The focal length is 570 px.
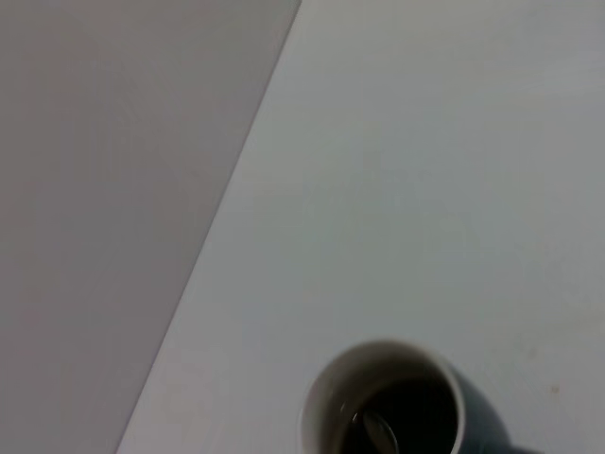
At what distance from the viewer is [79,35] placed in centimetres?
41.9

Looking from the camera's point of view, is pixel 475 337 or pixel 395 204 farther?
pixel 395 204

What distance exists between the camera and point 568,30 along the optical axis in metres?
0.46

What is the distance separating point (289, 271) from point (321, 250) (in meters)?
0.03

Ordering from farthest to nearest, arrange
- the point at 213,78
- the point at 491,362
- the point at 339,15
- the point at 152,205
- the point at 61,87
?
the point at 339,15 > the point at 213,78 > the point at 152,205 > the point at 61,87 > the point at 491,362

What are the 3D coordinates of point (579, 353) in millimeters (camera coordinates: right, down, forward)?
(154, 67, 315)

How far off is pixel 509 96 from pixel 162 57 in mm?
288

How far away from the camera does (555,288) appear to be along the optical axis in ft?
1.13

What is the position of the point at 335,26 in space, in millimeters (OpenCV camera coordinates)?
(43, -227, 646)

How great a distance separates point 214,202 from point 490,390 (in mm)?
318

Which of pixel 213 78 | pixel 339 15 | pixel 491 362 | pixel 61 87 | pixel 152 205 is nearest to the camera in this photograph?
pixel 491 362

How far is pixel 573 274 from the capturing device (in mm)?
343

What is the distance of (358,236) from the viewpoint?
44.4 centimetres

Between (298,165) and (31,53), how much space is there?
0.24 metres

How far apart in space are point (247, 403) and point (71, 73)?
265mm

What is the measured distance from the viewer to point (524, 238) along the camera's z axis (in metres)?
0.37

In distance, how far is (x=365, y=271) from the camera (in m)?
0.42

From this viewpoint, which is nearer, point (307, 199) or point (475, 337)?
point (475, 337)

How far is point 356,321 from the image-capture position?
399 mm

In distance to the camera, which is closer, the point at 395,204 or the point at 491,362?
the point at 491,362

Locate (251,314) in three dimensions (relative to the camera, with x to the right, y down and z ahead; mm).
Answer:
(-35, 67, 454)

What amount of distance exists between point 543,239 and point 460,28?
0.827ft

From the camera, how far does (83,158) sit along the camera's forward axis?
1.385ft
